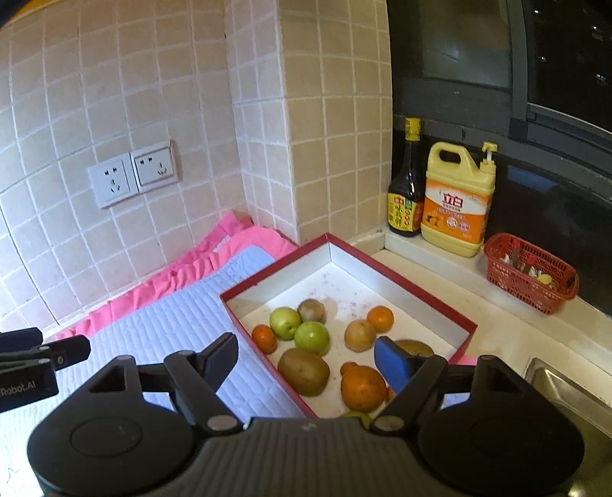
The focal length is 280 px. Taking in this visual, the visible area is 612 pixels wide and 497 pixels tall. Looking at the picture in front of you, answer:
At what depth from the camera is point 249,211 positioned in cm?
65.2

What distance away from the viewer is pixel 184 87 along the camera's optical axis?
43.2cm

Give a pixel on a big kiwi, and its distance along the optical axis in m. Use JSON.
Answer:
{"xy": [303, 371], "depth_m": 0.329}

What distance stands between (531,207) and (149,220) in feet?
2.523

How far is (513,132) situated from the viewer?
1.227 ft

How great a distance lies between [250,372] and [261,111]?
429 mm

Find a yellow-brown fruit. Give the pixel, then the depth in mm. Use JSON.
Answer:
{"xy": [360, 335], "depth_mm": 374}

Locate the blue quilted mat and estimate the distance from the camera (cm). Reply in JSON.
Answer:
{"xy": [180, 329], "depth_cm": 46.1}

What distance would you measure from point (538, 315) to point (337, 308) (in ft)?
1.281

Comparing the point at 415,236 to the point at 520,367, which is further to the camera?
the point at 415,236

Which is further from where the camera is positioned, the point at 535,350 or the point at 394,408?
the point at 535,350

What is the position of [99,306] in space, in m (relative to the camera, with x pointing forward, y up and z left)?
(0.498, -0.076, 0.450)

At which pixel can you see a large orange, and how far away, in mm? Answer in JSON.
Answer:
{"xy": [363, 388], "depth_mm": 294}

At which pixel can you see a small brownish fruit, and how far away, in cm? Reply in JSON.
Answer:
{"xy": [312, 310], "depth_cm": 41.7}

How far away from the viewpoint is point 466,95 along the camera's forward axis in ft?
1.378

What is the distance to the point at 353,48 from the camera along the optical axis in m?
0.396

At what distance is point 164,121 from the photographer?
17.43 inches

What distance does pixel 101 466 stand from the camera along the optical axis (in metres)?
0.034

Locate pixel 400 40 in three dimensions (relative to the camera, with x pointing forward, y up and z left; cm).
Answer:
(45.8, 51.7, -20.9)

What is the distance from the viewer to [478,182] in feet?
1.469

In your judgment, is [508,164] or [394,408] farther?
[508,164]

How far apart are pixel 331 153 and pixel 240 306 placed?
0.311 m

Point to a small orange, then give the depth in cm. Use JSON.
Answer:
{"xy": [264, 338], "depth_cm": 39.1}
